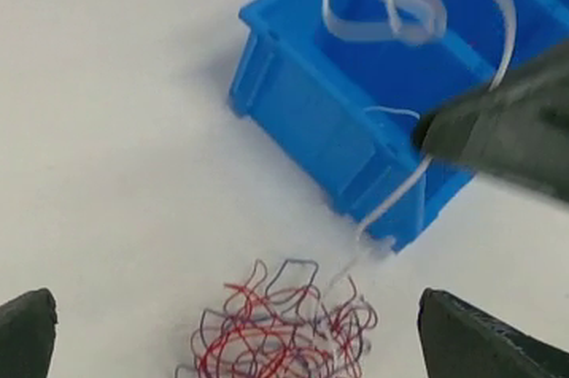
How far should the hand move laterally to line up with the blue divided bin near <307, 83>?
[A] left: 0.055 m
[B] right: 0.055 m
[B]
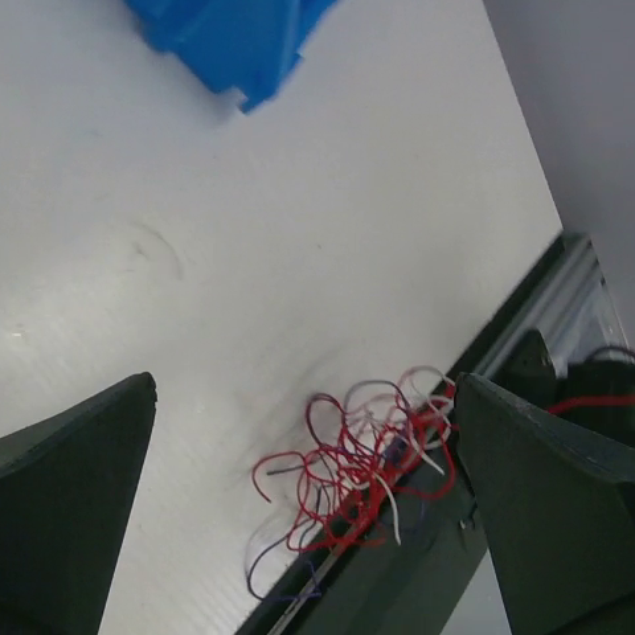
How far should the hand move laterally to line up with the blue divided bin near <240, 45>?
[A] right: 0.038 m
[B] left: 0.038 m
[B]
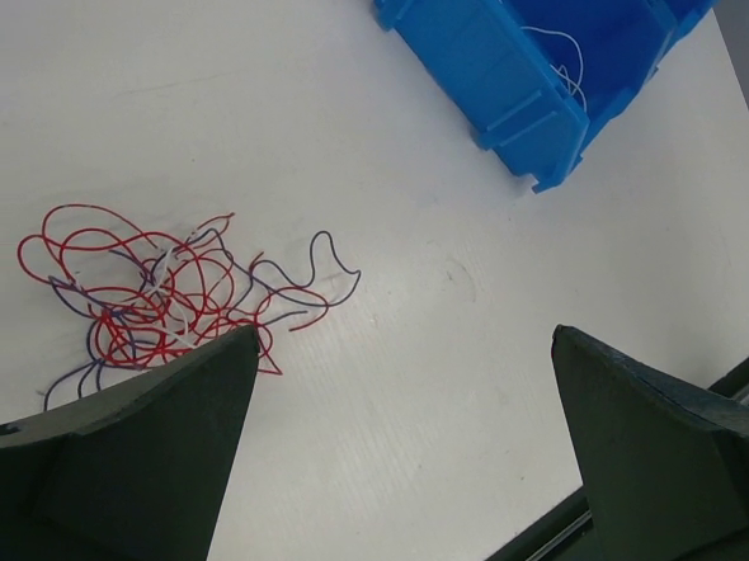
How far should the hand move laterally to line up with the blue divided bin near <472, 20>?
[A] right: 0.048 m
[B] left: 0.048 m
[A]
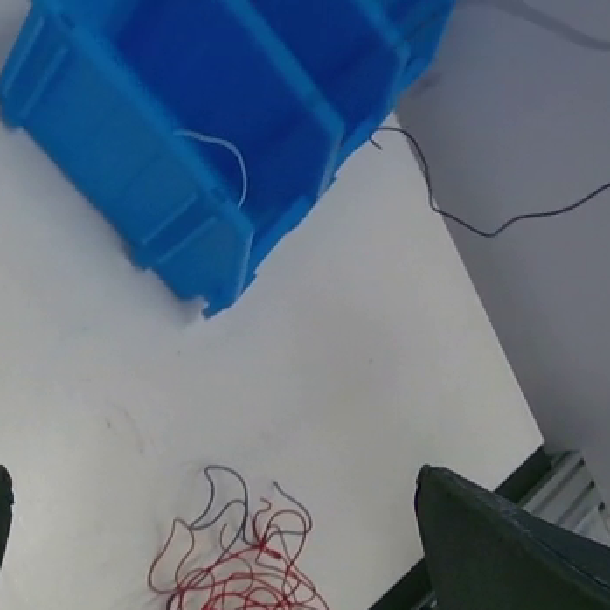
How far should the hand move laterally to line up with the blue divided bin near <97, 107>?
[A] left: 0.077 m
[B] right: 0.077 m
[A]
